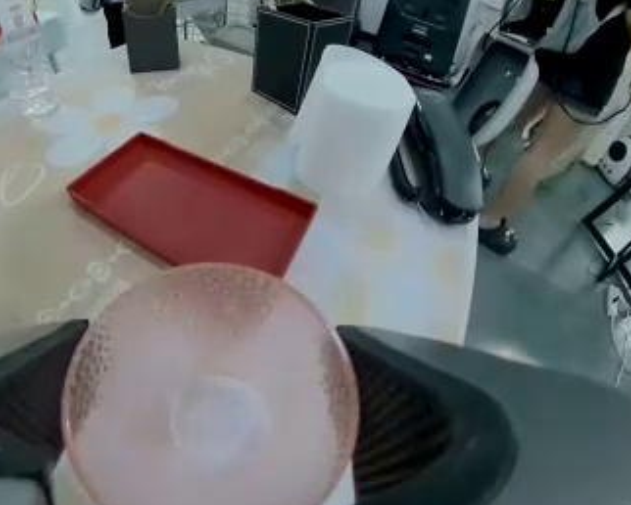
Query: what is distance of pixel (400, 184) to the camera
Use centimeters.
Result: 30.2 cm
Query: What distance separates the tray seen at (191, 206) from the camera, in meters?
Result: 0.229 m
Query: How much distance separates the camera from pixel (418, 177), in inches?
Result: 12.0 in
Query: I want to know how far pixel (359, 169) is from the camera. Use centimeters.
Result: 25.1 cm
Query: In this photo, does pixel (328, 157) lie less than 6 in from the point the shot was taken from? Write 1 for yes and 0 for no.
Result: 0
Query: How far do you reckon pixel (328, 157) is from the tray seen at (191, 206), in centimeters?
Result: 12.4 cm
